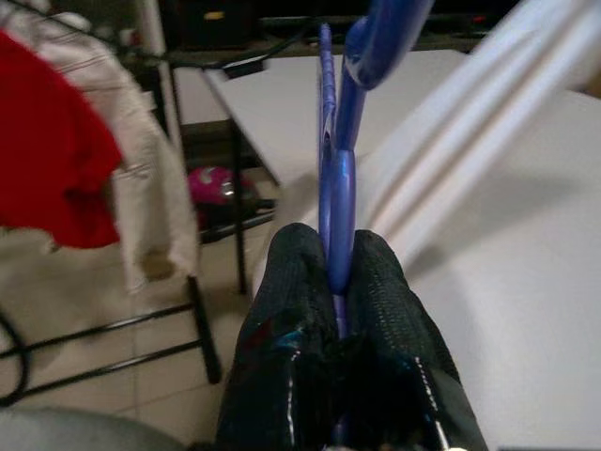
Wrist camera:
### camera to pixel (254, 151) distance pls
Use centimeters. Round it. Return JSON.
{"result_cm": 47}

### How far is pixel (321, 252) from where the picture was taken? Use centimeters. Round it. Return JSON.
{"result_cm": 8}

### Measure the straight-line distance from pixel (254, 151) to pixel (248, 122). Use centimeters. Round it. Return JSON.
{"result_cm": 8}

